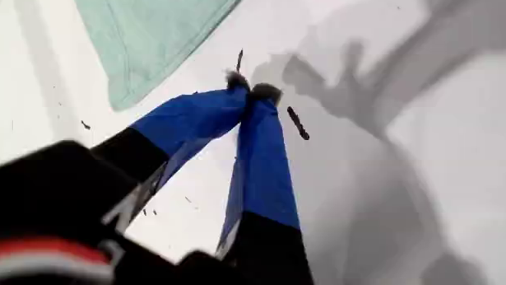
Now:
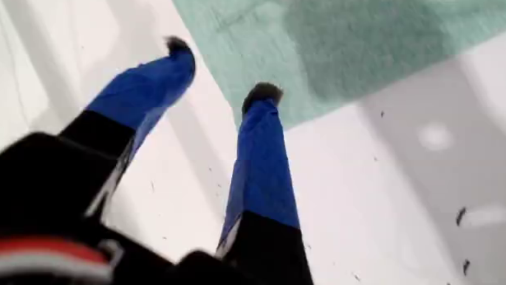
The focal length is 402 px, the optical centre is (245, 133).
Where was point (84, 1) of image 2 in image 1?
out of view
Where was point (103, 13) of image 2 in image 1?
out of view
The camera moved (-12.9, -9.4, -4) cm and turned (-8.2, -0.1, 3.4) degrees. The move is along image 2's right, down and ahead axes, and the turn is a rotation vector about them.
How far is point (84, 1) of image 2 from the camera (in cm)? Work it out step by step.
Match in image 1: out of view, so can't triangulate
Estimated depth ≈ 32.8 cm
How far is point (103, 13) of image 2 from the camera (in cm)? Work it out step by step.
Match in image 1: out of view, so can't triangulate
Estimated depth ≈ 32.0 cm
